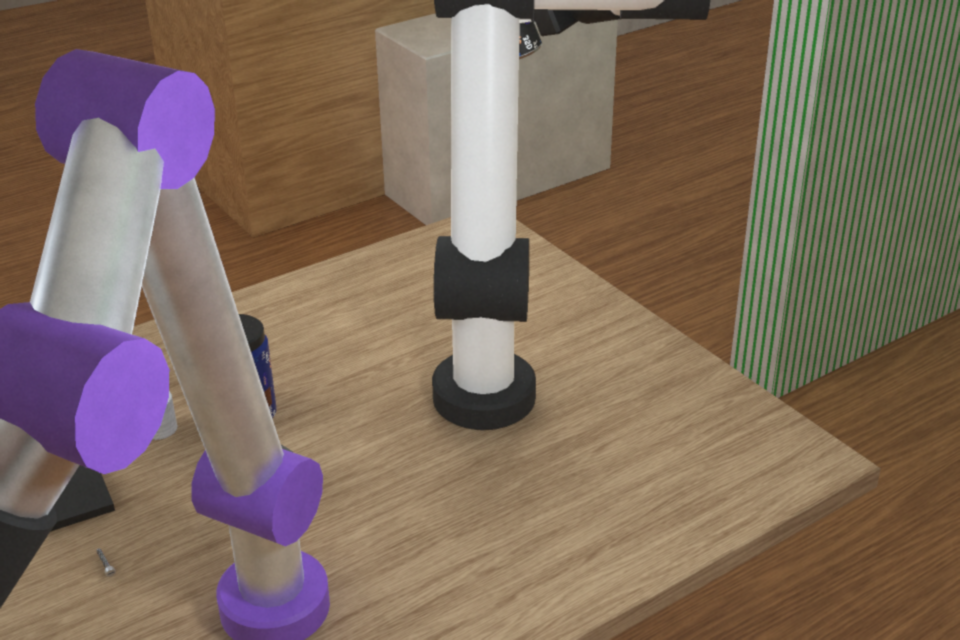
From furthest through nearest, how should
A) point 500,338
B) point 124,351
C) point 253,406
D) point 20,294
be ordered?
point 20,294
point 500,338
point 253,406
point 124,351

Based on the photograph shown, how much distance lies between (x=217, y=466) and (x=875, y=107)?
5.212 feet

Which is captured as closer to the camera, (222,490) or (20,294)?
(222,490)

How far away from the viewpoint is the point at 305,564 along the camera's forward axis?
119.6 centimetres

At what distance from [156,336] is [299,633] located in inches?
21.62

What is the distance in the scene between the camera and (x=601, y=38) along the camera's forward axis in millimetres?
3106

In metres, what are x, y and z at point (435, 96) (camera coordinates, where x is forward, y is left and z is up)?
(2.896, 0.101, 0.507)

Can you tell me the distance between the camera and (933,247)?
258.8 centimetres

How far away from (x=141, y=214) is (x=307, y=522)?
422 mm

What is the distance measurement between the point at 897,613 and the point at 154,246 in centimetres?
156.1

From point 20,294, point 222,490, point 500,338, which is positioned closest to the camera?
point 222,490

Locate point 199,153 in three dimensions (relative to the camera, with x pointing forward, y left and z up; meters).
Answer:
(0.850, 0.187, 0.111)

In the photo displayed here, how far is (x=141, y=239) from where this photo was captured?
30.44 inches

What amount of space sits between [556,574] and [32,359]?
0.665 m

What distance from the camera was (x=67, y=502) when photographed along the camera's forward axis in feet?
4.293

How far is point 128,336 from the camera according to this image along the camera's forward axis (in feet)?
2.313

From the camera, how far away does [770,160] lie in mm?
2282

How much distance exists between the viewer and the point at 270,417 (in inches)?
41.50

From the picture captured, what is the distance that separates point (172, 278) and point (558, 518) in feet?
1.790

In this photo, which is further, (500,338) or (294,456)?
(500,338)

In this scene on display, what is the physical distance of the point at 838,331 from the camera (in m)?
2.527

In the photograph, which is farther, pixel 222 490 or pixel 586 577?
pixel 586 577

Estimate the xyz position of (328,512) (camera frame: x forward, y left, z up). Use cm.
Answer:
(130.6, 15.5, -19.7)
